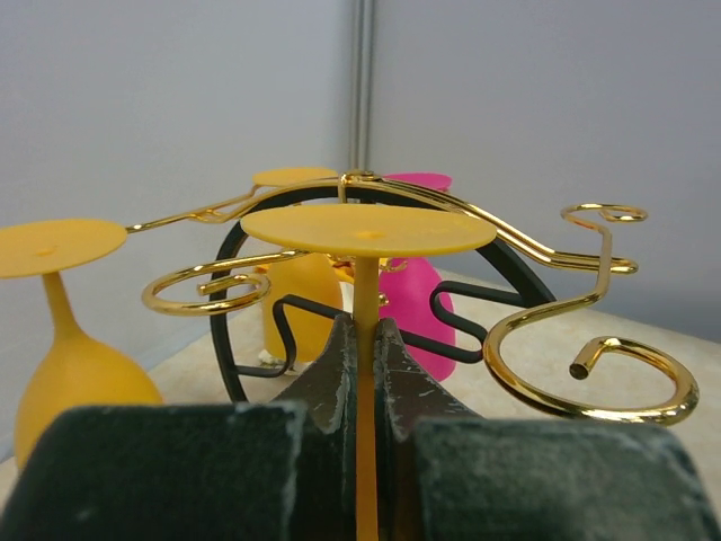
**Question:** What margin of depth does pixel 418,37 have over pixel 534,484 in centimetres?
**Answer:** 70.2 cm

